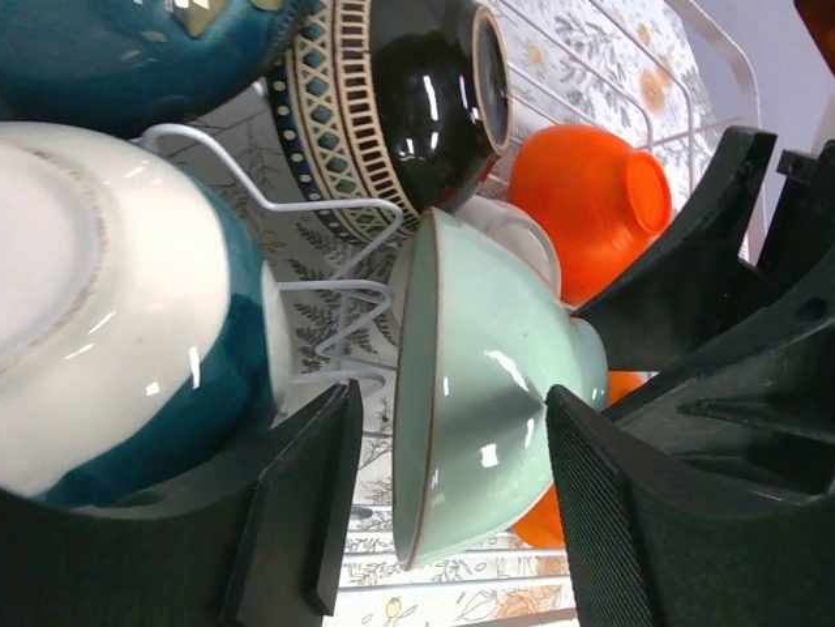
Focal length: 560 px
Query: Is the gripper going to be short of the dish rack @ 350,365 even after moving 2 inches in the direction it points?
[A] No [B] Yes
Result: B
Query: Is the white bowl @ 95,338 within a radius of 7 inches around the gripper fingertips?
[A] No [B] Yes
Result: B
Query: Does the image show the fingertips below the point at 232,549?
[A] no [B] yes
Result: A
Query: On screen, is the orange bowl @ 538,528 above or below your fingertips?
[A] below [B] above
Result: A
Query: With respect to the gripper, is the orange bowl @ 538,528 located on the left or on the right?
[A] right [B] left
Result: A
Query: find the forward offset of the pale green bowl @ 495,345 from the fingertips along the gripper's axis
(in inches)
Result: 0.3 inches
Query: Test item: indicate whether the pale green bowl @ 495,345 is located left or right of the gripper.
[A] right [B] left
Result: A
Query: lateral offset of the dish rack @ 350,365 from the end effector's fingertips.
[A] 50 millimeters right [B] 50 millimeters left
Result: B
